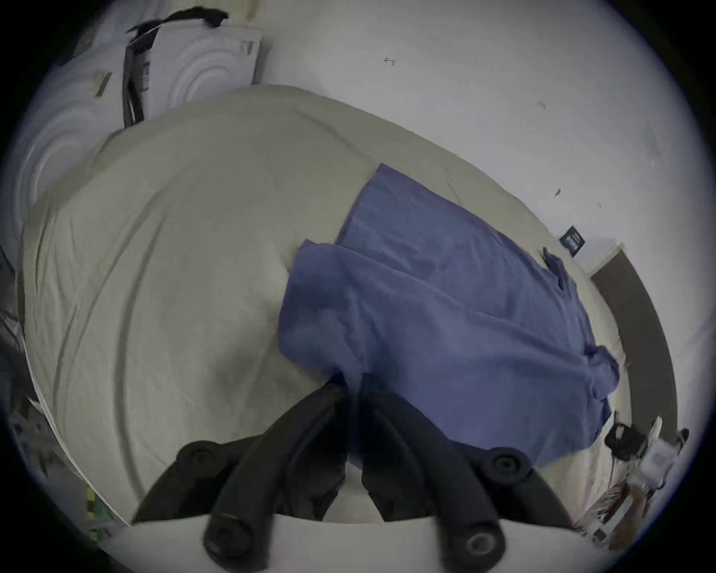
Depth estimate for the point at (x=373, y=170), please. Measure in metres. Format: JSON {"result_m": 0.29}
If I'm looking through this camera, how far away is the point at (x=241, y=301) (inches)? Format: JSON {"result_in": 5}
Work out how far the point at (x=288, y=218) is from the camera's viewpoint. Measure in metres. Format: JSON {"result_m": 0.18}
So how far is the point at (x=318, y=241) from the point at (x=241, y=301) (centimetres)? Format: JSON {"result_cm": 8}
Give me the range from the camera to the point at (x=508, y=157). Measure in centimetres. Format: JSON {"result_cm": 67}
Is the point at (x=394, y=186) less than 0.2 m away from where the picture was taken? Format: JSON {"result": false}
